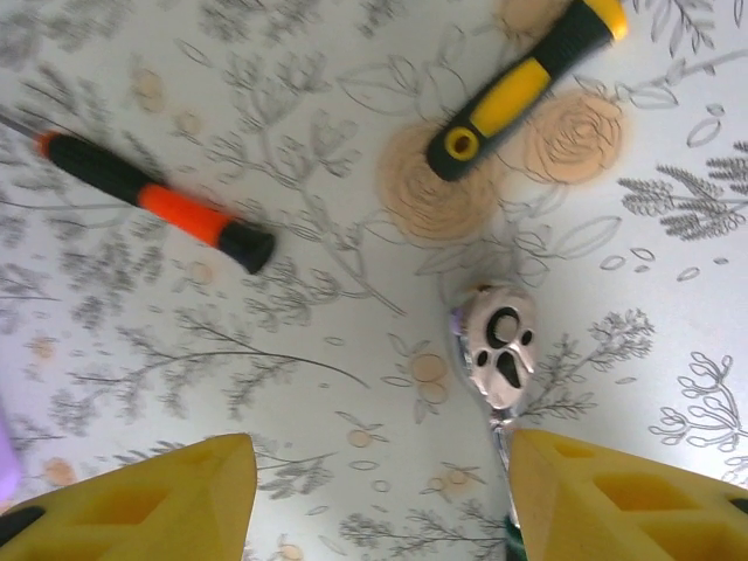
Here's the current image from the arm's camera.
Input: Forward gap along the tool axis between gripper tips and the yellow screwdriver at (526,82)?
(1) 60 millimetres (2) 102 millimetres
Output: 1
Input: How far do the fingertips need to slide left or right to match up with the yellow screwdriver at (526,82)?
(1) right: 39 millimetres (2) left: 39 millimetres
Output: 1
Input: How far left or right, up or down, and forward or back must the fingertips move to reach the orange screwdriver at (152,201)?
(1) left: 80 millimetres, up: 29 millimetres, forward: 87 millimetres (2) right: 80 millimetres, down: 29 millimetres, forward: 87 millimetres (3) left: 80 millimetres, down: 29 millimetres, forward: 87 millimetres (4) right: 80 millimetres, up: 29 millimetres, forward: 87 millimetres
Output: 1
Input: how much distance between gripper fingers and the ratchet wrench at (505,345)
(1) 60 millimetres (2) 94 millimetres
Output: 1
